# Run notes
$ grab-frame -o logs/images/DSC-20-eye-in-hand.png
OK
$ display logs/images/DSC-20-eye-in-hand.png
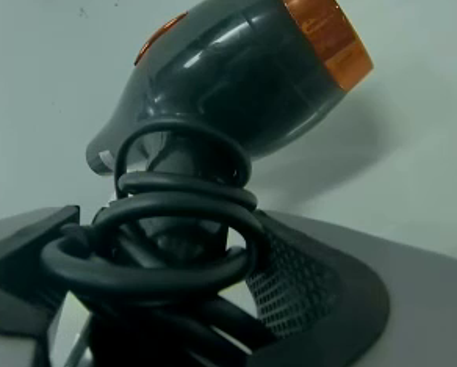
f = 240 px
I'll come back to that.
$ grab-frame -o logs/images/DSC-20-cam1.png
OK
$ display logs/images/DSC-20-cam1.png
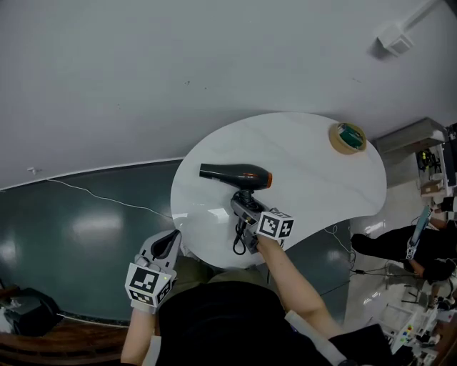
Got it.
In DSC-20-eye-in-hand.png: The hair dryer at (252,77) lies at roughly 10.1 centimetres from the camera.
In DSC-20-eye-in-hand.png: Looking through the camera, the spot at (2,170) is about 64.4 centimetres away.
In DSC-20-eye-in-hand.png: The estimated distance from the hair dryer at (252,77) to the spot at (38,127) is 64.3 centimetres.
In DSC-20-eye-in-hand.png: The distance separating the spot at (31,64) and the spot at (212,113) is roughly 50.9 centimetres.
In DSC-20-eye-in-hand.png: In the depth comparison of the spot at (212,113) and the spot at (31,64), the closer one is the spot at (212,113).
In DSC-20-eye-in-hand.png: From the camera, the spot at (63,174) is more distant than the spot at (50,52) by 31.7 centimetres.
